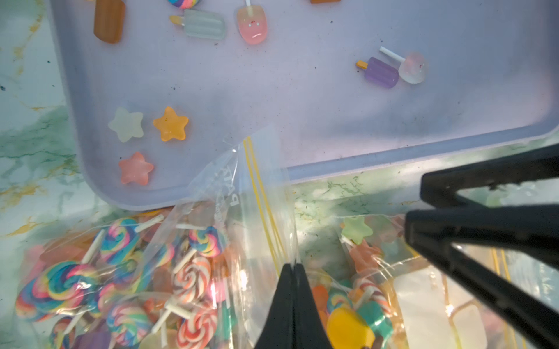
the surface at [353, 202] distance to camera: 0.16 m.
the surface at [125, 224] distance to camera: 0.13 m.
the surface at [132, 302] distance to camera: 0.12 m.
the surface at [187, 272] distance to camera: 0.13 m.
the surface at [399, 20] distance to camera: 0.15 m.
the surface at [393, 328] distance to camera: 0.11 m.
the surface at [296, 51] camera range: 0.15 m.
